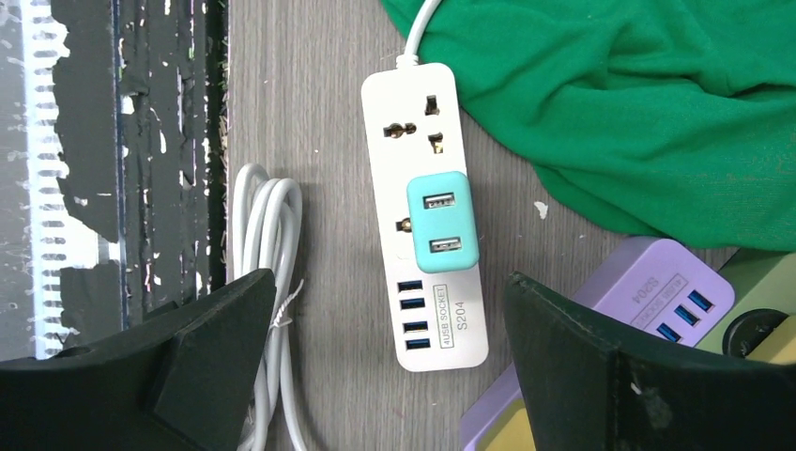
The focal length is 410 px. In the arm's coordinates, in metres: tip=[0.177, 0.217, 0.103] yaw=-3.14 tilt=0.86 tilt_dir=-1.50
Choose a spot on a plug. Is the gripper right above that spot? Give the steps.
Plug: pixel (653, 287)
Going straight down, the gripper lands at: (396, 262)
Offset right in the image ~ 0.126 m
Offset up in the image ~ -0.011 m
Image right, in the arm's axes = (cos(yaw), sin(yaw)) = (cos(-3.14), sin(-3.14)) = (-1.000, -0.002)
Image up, in the arm's axes = (-sin(yaw), cos(yaw)) = (0.002, -1.000)
Move = offset right * image right + offset up * image up = 0.126 * (-1.000, -0.002) + (-0.011) * (0.002, -1.000) = (-0.126, 0.011) m
New position = tip + move = (0.177, 0.217) + (-0.126, 0.011) = (0.051, 0.228) m
Distance to move = sqrt((-0.126)**2 + 0.011**2) = 0.126 m
Lined up (within 0.02 m)? 0.126 >= 0.02, so no
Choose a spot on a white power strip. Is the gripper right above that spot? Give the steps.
White power strip: pixel (410, 102)
Going straight down, the gripper lands at: (396, 262)
Offset right in the image ~ 0.007 m
Offset up in the image ~ 0.081 m
Image right, in the arm's axes = (cos(yaw), sin(yaw)) = (cos(-3.14), sin(-3.14)) = (-1.000, -0.002)
Image up, in the arm's axes = (-sin(yaw), cos(yaw)) = (0.002, -1.000)
Move = offset right * image right + offset up * image up = 0.007 * (-1.000, -0.002) + 0.081 * (0.002, -1.000) = (-0.007, -0.081) m
New position = tip + move = (0.177, 0.217) + (-0.007, -0.081) = (0.170, 0.136) m
Distance to move = sqrt((-0.007)**2 + (-0.081)**2) = 0.081 m
Lined up (within 0.02 m)? 0.081 >= 0.02, so no
